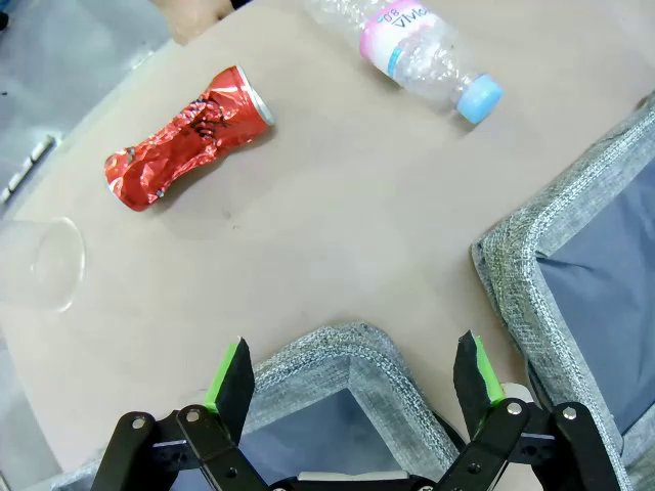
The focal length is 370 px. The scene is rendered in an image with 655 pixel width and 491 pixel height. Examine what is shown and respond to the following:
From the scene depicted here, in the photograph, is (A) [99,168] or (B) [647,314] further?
(A) [99,168]

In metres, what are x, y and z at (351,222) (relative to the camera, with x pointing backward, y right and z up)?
(-0.247, 0.013, 0.019)

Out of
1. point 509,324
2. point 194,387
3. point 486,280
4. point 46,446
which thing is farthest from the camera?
point 46,446

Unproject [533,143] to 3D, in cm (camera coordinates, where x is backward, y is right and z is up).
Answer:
(-23.2, 14.5, 7.7)

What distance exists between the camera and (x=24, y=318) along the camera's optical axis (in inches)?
11.49

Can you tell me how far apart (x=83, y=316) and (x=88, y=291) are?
0.079ft

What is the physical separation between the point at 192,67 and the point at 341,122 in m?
0.15

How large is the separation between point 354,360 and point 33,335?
32.9 centimetres

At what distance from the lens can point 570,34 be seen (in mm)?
234

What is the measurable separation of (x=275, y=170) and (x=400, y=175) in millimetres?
88

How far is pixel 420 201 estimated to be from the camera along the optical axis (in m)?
0.24

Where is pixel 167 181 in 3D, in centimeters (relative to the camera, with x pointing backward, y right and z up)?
(-24.0, -11.5, 4.9)

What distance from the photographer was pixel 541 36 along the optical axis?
9.39 inches

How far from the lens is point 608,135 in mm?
222

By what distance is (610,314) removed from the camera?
8.02 inches

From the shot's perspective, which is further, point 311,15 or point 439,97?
point 311,15

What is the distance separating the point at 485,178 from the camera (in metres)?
0.24

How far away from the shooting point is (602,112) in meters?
0.23

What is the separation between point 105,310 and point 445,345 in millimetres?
269

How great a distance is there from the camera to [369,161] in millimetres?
250

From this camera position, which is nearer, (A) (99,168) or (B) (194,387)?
(B) (194,387)

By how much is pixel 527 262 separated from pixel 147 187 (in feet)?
0.77

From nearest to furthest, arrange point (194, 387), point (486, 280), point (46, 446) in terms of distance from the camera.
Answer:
point (486, 280) → point (194, 387) → point (46, 446)
